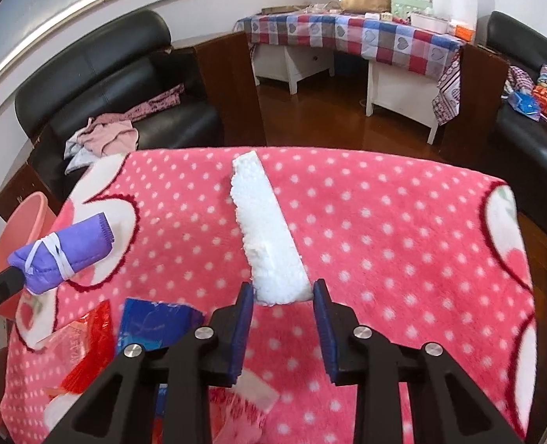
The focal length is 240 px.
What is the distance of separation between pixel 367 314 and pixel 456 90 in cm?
92.8

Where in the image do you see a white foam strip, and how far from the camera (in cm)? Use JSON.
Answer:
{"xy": [266, 233], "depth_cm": 13.6}

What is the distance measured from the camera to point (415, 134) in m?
0.991

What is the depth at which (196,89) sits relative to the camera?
0.669 m

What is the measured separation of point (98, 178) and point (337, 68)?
176.1cm

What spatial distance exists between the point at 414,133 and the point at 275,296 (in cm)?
121.4

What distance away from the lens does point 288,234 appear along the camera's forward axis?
136 mm

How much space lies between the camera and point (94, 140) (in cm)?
60.2

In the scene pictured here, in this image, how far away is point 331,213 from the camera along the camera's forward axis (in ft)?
0.578

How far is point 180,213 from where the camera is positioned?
0.670ft

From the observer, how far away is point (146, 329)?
0.120 meters

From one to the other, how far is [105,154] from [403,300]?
29.92 inches

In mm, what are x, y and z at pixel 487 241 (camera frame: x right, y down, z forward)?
(161, 14, 129)

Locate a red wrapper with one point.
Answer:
(89,355)

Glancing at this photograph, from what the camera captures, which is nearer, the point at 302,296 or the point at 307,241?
the point at 302,296

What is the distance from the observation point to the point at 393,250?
5.91 inches

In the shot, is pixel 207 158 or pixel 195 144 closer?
pixel 207 158

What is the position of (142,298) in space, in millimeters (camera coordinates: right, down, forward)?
(-103, 59, 162)
